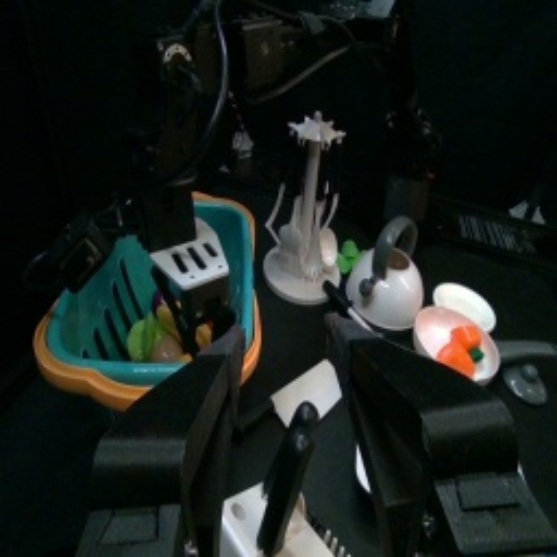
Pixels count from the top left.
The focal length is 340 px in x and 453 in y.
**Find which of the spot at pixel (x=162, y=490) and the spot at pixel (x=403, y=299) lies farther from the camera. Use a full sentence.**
Of the spot at pixel (x=162, y=490) and the spot at pixel (x=403, y=299), the more distant from the viewpoint is the spot at pixel (x=403, y=299).

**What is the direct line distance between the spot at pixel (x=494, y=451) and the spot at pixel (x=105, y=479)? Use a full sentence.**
The straight-line distance between the spot at pixel (x=494, y=451) and the spot at pixel (x=105, y=479) is 81 millimeters.

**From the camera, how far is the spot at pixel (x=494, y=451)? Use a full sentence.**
In this image, the depth of the spot at pixel (x=494, y=451) is roughly 71 millimeters.

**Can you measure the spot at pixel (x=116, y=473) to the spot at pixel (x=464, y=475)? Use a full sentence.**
The segment joining the spot at pixel (x=116, y=473) and the spot at pixel (x=464, y=475) has a length of 72 millimeters.

